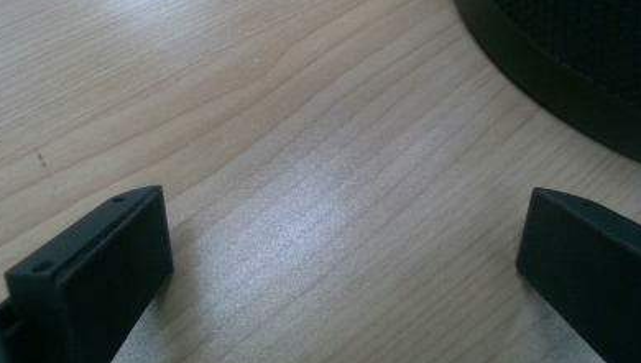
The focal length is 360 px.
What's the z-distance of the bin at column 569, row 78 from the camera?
From the look of it, the bin at column 569, row 78 is 0.126 meters from the camera.
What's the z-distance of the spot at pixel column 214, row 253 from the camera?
From the look of it, the spot at pixel column 214, row 253 is 0.106 meters from the camera.
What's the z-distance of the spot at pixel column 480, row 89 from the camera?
From the look of it, the spot at pixel column 480, row 89 is 0.136 meters from the camera.
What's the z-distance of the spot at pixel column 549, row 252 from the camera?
From the look of it, the spot at pixel column 549, row 252 is 0.082 meters from the camera.
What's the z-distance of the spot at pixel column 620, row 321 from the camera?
From the look of it, the spot at pixel column 620, row 321 is 0.067 meters from the camera.
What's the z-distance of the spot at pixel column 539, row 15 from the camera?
From the look of it, the spot at pixel column 539, row 15 is 0.133 meters from the camera.
